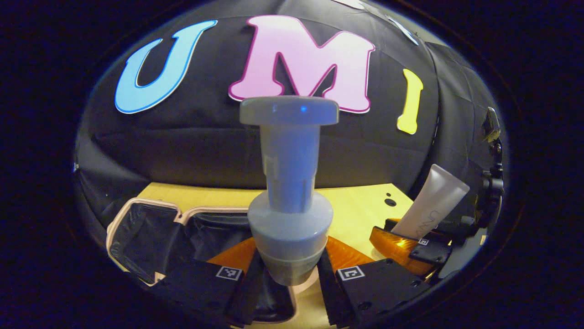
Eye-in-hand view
Quick one: depth of the pump bottle at (289,183)?
Options: 98 mm | 64 mm
Answer: 64 mm
Can you measure the pump bottle at (289,183) to pixel (311,175)?
Answer: 11 mm.
What's the range from the camera to pixel (171,159)?
Options: 328 mm | 486 mm
Answer: 328 mm
What distance separates pixel (381,90) from the camera?
Options: 836 mm | 526 mm | 208 mm | 330 mm
Answer: 330 mm
